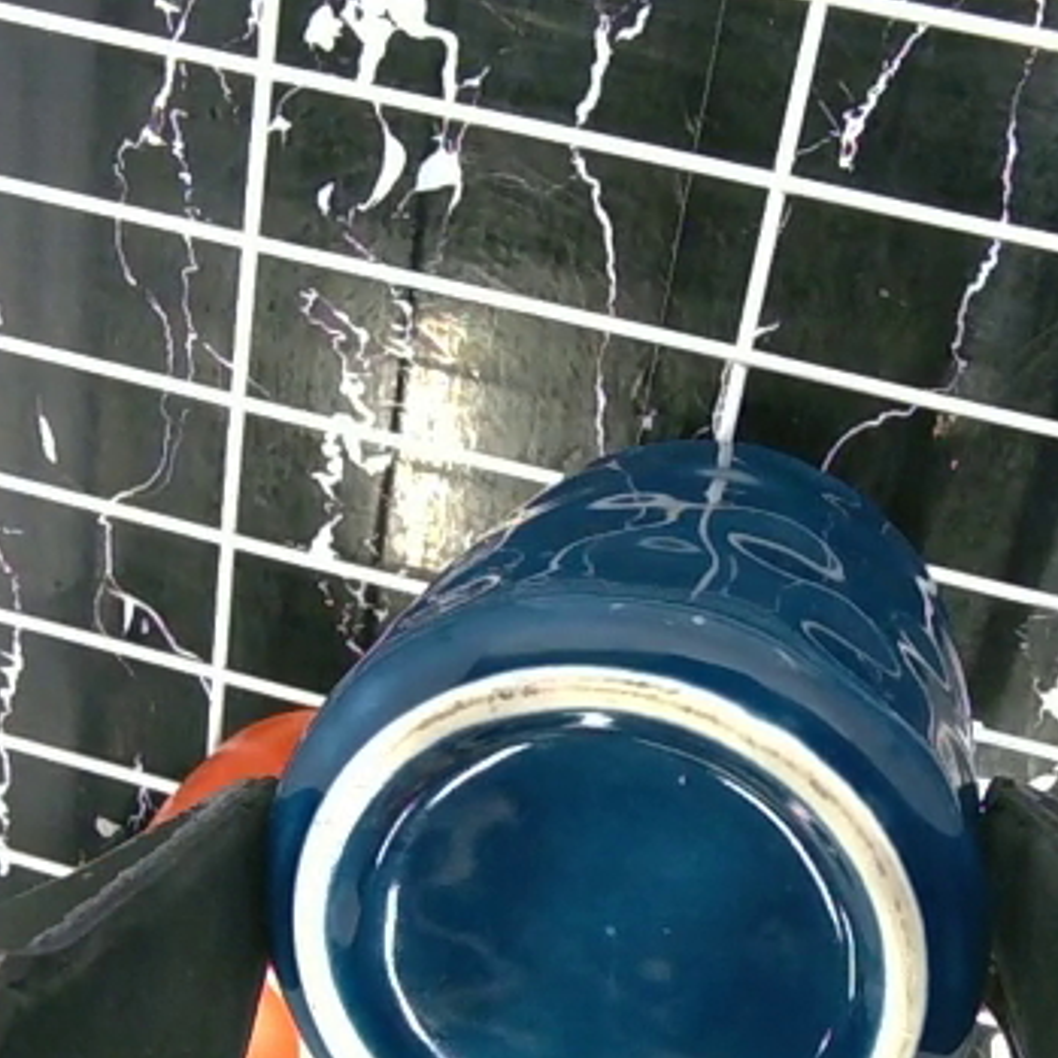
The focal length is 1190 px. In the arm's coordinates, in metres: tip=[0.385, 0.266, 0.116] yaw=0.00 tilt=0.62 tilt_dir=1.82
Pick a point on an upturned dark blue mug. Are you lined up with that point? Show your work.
Upturned dark blue mug: at (619, 914)
Where the gripper would land if lowered vertically: (631, 807)
Offset right in the picture ~ 0.004 m
Offset up in the picture ~ -0.001 m
Picture right, in the arm's axes = (cos(yaw), sin(yaw)) = (cos(0.00), sin(0.00)) = (1.000, 0.000)
Picture up, in the arm's axes = (-sin(yaw), cos(yaw)) = (0.000, 1.000)
Move = offset right * picture right + offset up * picture up = 0.004 * (1.000, 0.000) + (-0.001) * (0.000, 1.000) = (0.004, -0.001) m
Target = tip + move = (0.385, 0.266) + (0.004, -0.001) = (0.389, 0.265) m
Distance to move = sqrt(0.004**2 + (-0.001)**2) = 0.004 m
Lined up (within 0.02 m)? 0.004 < 0.02, so yes
